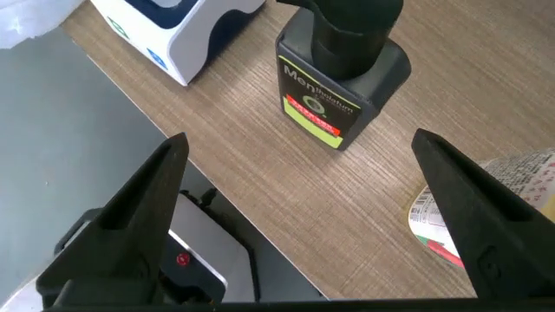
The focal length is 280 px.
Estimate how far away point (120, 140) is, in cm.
101.7
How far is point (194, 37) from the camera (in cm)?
19.9
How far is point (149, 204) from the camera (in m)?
0.082
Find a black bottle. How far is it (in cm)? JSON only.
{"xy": [343, 66], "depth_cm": 11.4}
